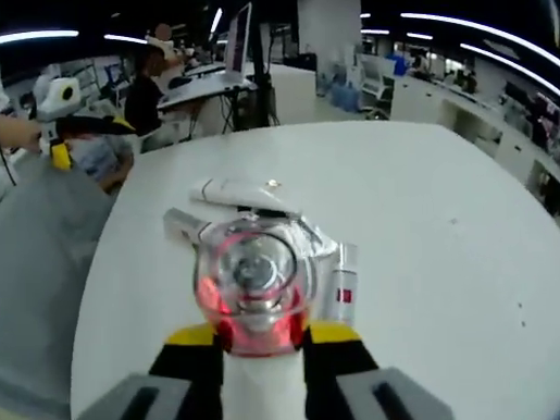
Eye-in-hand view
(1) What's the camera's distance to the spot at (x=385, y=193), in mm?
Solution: 376 millimetres
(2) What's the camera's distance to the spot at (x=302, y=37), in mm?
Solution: 3601 millimetres
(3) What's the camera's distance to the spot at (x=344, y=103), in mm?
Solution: 3213 millimetres
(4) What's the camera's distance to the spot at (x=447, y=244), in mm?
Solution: 279 millimetres
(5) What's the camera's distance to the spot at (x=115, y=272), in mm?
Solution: 249 millimetres
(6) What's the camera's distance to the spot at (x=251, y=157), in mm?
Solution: 481 millimetres
